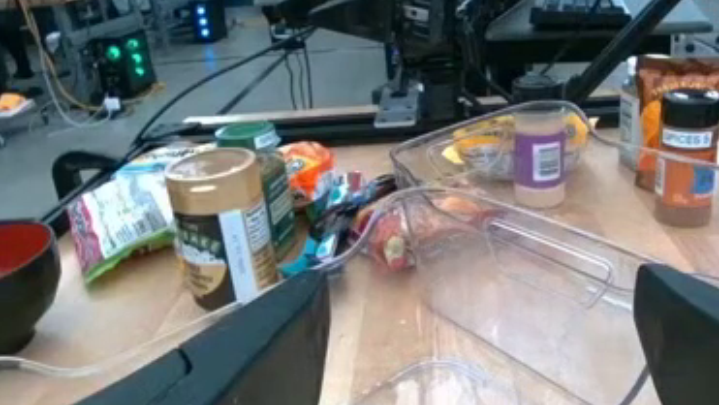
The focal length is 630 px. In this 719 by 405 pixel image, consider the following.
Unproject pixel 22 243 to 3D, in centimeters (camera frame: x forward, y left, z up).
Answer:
(45.9, 23.2, -2.8)

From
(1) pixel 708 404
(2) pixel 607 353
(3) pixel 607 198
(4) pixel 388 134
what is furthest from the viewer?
(4) pixel 388 134

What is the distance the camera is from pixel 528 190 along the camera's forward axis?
53.4cm

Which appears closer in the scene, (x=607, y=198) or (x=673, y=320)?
(x=673, y=320)

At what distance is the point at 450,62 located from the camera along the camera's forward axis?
712mm

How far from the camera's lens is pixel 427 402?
1.115 ft

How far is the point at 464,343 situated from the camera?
14.91 inches

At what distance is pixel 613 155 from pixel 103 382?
0.498 m

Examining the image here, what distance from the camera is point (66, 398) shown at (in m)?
0.386

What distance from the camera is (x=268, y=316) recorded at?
8.6 cm

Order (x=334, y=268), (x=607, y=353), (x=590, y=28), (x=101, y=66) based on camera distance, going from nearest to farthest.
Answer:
(x=607, y=353)
(x=334, y=268)
(x=590, y=28)
(x=101, y=66)

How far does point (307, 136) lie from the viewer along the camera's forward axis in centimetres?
75.5

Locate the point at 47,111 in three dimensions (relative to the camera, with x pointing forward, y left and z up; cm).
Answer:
(427.7, 202.6, 60.2)

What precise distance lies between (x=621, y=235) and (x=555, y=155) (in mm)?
86

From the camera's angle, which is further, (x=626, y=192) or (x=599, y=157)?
(x=599, y=157)

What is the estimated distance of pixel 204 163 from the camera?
0.412 m

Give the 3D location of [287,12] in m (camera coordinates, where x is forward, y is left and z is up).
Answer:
(0.557, 0.062, 0.168)

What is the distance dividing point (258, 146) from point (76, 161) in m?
0.333

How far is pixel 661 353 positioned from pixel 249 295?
0.348 meters

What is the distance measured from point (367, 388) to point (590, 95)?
48.7 centimetres

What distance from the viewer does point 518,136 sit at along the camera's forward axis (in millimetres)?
520

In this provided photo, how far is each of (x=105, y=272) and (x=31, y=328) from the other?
0.099 m

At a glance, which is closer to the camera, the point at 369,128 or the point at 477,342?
the point at 477,342
